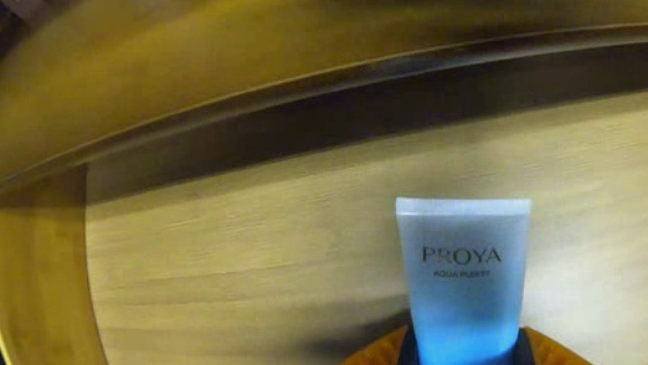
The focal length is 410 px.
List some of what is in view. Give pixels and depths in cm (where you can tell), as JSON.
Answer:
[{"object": "countertop", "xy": [267, 14], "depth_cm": 13.5}, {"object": "small white tube", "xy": [464, 278], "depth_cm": 10.6}, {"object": "open drawer", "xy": [44, 298]}]

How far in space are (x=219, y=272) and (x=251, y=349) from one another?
5.3cm

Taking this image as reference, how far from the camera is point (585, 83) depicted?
0.607ft

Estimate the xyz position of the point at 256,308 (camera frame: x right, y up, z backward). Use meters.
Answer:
(-0.043, -0.079, -0.221)

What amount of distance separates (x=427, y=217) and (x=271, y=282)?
14.3 cm

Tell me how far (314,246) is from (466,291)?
0.386 ft

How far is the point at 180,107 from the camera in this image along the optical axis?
0.434 ft

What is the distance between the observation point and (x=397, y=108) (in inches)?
8.55

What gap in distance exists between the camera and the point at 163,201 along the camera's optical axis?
0.261m

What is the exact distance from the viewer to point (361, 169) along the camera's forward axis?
0.216 metres

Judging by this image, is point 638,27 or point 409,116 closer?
point 638,27

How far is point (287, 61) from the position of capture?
0.404ft

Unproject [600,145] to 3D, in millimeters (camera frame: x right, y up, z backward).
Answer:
(142, 23, -176)

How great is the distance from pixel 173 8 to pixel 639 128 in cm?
24.8

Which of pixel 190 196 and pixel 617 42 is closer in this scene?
pixel 617 42

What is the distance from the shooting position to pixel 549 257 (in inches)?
6.84

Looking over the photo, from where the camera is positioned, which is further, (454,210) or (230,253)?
(230,253)

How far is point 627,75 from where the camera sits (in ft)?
0.581
